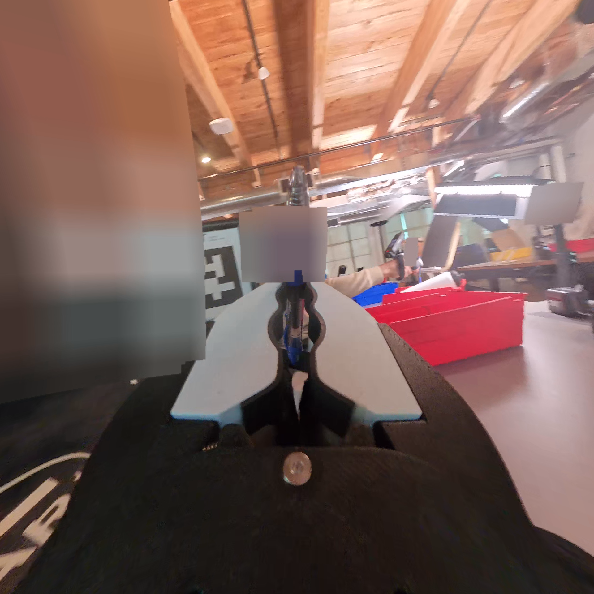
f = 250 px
please estimate depth for the spot at pixel x=538, y=159
Write numbers in words. Sixteen feet
Camera-to-spot at pixel x=492, y=98 range? Write numbers in words. Thirteen feet
Measure the straight-line distance from the spot at pixel x=538, y=159 to the spot at pixel x=492, y=98. Write numbers in words. Six feet
In three-dimensional space, how far apart are the spot at pixel x=31, y=531 and the spot at pixel x=495, y=17? Write numbers in words. Sixteen feet
What depth does the camera see the spot at pixel x=495, y=17 at? Write numbers in words. Nine feet
